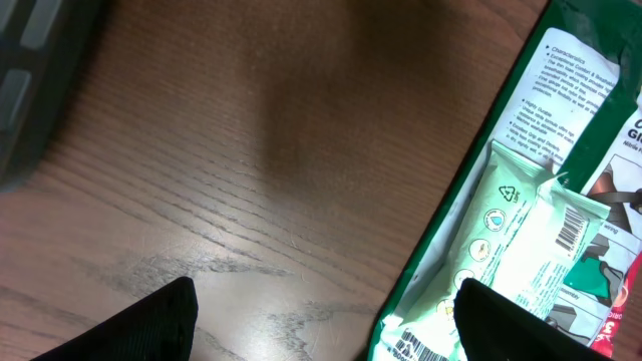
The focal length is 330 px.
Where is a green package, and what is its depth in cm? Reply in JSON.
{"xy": [565, 115], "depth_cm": 19.5}
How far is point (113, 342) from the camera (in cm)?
6.1
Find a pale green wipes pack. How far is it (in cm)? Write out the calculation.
Pixel: (532, 224)
Endpoints: (453, 240), (555, 296)
Size in pixels = √((555 − 453)² + (296 − 240)²) = 116 px
Physical size ≈ 6.9 cm
Distance from the camera = focal length × physical size / size in pixels = 330 × 6.9 / 116 = 19.6 cm
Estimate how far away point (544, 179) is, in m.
0.191
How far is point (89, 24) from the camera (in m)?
0.167
